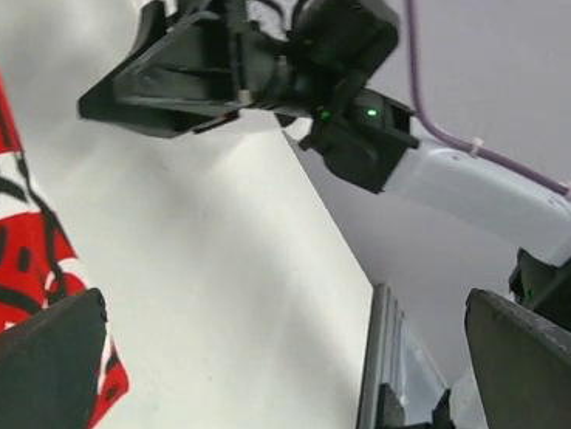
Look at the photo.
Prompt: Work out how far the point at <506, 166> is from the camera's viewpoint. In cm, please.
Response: 49.4 cm

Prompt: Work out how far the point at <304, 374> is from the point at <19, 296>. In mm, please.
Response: 469 mm

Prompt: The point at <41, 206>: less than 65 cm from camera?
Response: Yes

